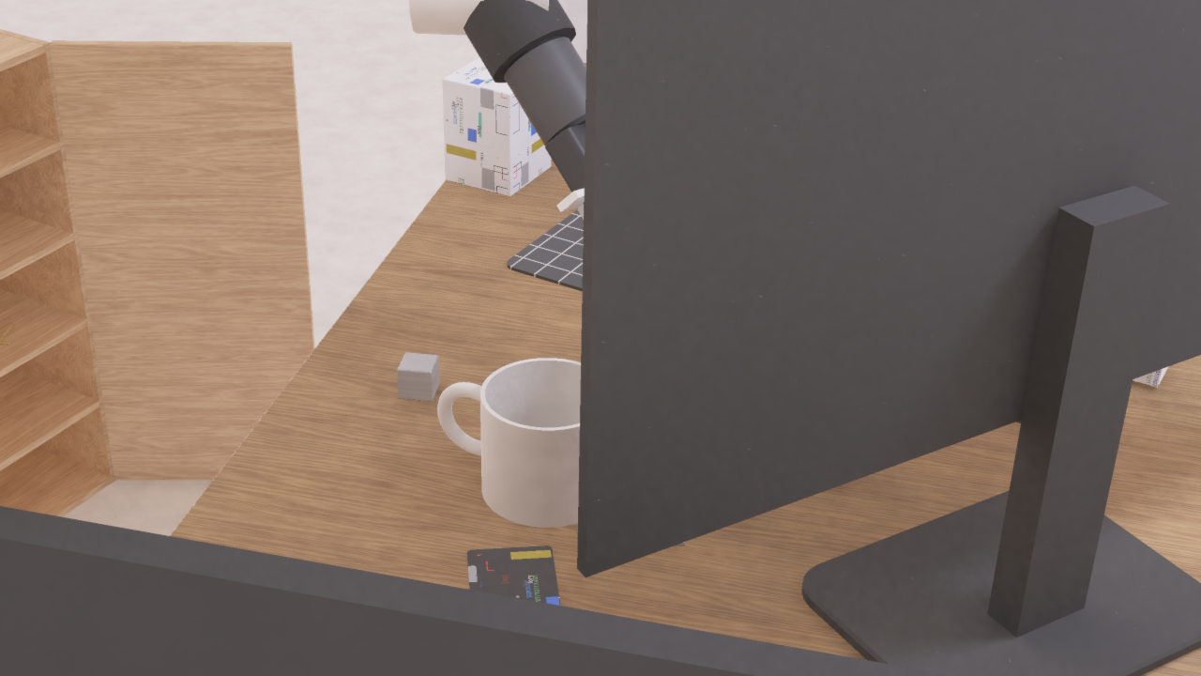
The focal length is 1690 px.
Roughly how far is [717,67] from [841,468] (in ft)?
0.842

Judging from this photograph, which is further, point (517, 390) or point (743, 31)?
point (517, 390)

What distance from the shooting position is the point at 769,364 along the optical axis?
2.679 ft

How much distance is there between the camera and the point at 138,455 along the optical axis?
2499mm

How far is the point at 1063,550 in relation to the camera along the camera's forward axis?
0.979 meters

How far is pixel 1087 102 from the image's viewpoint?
0.853 metres

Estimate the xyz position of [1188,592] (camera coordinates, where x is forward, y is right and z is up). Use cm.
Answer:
(103.4, 35.9, -15.6)

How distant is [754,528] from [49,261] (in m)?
1.549

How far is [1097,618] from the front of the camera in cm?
101.2

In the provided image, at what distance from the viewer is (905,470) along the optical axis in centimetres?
115.8

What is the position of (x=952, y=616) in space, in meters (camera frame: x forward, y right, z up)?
(1.010, 0.210, -0.166)

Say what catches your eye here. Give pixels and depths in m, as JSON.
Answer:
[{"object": "mug", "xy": [521, 454], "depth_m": 1.068}, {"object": "cube", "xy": [418, 376], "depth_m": 1.210}]

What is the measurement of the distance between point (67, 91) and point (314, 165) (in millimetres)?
1291

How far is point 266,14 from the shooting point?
13.975 feet

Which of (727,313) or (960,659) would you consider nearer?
(727,313)

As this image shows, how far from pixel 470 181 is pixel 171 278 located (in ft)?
3.133

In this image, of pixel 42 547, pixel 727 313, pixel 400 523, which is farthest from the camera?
pixel 400 523

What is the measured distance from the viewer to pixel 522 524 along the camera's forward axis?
1096 mm
